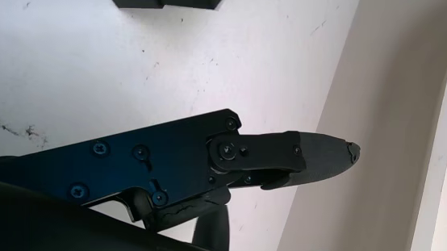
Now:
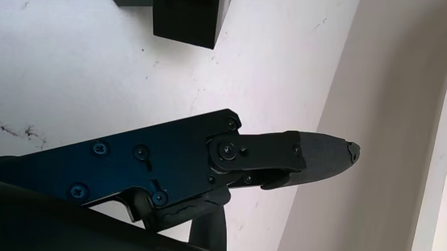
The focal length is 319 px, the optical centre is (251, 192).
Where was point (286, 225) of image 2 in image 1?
[285, 226]
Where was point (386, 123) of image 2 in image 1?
[385, 124]
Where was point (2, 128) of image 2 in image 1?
[3, 127]
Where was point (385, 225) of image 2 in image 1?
[384, 226]
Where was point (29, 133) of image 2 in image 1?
[30, 132]
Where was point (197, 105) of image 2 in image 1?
[197, 105]
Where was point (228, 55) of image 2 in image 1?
[228, 56]
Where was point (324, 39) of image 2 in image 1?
[323, 41]
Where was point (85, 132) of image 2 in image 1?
[86, 132]
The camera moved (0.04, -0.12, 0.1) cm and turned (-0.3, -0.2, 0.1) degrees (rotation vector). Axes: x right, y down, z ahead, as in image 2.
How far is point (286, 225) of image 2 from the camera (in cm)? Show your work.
Match in image 1: (285, 226)
Lens distortion: small
With the camera's turn undone = (285, 226) rotated by (0.3, 0.2, -0.1) degrees = (286, 224)
Parallax in y = 224 - 225 = -1 px, too small to triangulate
Estimated depth ~ 68.0 cm
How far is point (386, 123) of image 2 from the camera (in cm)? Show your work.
Match in image 1: (385, 124)
Lens distortion: small
With the camera's turn undone = (385, 124) rotated by (0.3, 0.2, -0.1) degrees = (386, 122)
Parallax in y = 122 - 123 = -1 px, too small to triangulate
Estimated depth ~ 79.3 cm
